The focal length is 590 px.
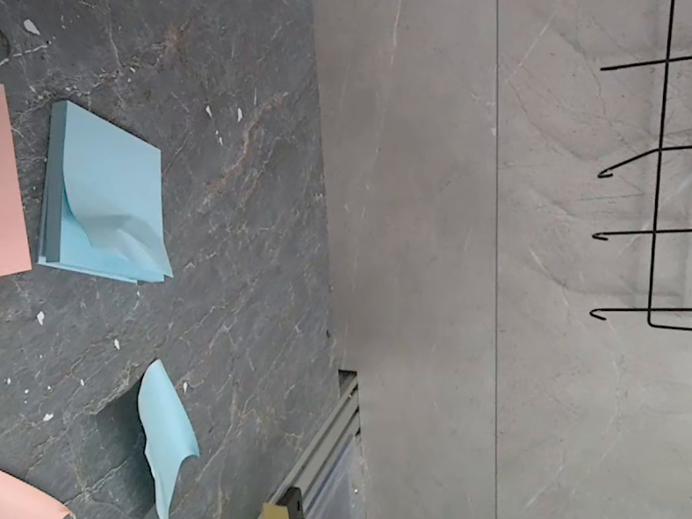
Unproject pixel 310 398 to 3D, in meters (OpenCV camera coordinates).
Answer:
(-0.041, 0.139, 0.620)

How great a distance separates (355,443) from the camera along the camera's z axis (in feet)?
2.486

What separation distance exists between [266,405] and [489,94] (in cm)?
38.2

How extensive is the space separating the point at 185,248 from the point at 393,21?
15.31 inches

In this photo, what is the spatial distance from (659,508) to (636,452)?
65mm

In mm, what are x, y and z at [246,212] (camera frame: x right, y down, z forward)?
(-84, -36, 479)

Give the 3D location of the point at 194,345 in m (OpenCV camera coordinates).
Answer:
(-0.108, 0.057, 0.404)

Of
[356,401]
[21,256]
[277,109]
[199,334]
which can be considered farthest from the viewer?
[356,401]

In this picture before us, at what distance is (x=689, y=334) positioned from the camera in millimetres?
633

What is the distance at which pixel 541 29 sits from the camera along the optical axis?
0.621 meters

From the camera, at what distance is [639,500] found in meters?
0.686

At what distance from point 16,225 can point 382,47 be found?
0.505 meters

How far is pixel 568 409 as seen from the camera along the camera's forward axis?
2.266 feet

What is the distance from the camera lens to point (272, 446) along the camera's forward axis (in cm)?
53.0

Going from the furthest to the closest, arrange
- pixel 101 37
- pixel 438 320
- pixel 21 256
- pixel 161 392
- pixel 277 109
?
pixel 438 320 > pixel 277 109 > pixel 161 392 > pixel 101 37 > pixel 21 256

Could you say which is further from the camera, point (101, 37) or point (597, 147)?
point (597, 147)

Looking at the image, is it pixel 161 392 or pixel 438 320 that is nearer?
pixel 161 392

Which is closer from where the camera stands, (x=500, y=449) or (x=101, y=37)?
(x=101, y=37)

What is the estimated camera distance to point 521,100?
64.2cm

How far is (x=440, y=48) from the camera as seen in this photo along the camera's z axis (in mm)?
655

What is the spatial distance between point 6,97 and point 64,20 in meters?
0.057

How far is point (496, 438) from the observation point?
28.62 inches

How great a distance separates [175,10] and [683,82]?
1.540ft
